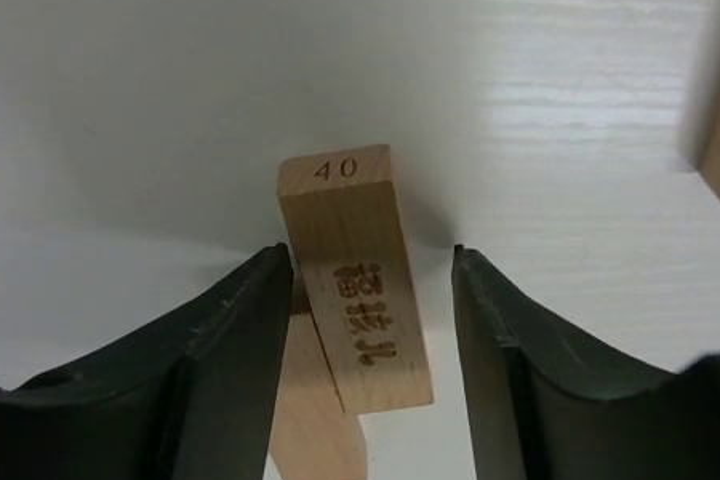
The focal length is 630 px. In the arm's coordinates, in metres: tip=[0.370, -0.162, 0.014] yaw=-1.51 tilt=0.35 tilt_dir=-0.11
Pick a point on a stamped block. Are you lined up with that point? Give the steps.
Stamped block: at (356, 287)
Spot straight below the gripper: (368, 261)
Offset right in the picture ≈ -0.003 m
Offset up in the picture ≈ 0.000 m
Picture right, in the arm's axes = (cos(yaw), sin(yaw)) = (cos(-1.51), sin(-1.51)) = (0.061, -0.998)
Picture up, in the arm's axes = (-sin(yaw), cos(yaw)) = (0.998, 0.061)
Move = offset right × picture right + offset up × picture up = -0.003 × (0.061, -0.998) + 0.000 × (0.998, 0.061) = (0.000, 0.003) m
Target = tip + move = (0.370, -0.162) + (0.000, 0.003) = (0.370, -0.159) m
Distance to move = √(0.000² + 0.003²) = 0.003 m
Lined up (within 0.02 m)? 0.003 < 0.02, so yes
